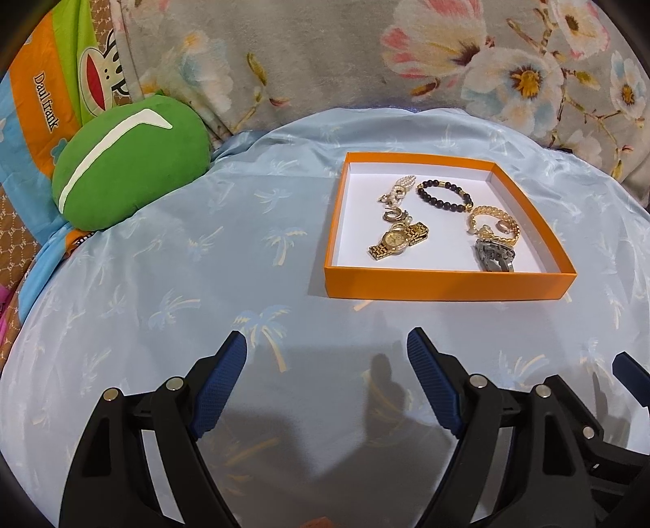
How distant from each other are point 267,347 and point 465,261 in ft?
0.557

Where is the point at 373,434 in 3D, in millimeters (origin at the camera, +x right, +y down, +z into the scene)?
(25, 88, 105)

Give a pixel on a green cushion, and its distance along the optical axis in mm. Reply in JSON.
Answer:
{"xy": [130, 162], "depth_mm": 305}

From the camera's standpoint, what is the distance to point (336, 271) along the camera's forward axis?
0.156 meters

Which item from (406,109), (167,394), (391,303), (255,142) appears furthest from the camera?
(255,142)

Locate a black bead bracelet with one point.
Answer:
(445, 196)

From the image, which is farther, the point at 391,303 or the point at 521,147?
the point at 521,147

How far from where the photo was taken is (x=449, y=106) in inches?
13.19

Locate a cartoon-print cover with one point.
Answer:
[40, 93]

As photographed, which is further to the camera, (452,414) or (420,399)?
(420,399)

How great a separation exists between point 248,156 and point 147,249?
8.68 inches

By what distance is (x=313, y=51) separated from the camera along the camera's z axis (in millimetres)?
299

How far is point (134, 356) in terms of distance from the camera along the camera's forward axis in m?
0.144

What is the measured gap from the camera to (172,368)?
0.138m

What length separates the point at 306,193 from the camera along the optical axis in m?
0.288

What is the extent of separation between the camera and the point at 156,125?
13.04 inches

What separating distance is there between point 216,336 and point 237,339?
74mm

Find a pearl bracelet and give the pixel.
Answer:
(400, 194)

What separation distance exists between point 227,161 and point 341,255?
0.951 feet

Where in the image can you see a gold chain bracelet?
[493, 221]

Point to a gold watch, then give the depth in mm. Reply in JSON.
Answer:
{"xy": [398, 240], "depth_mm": 202}

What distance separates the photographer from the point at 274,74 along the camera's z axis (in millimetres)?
335

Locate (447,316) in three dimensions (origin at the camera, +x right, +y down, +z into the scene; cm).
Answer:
(8.3, 3.6, 15.3)
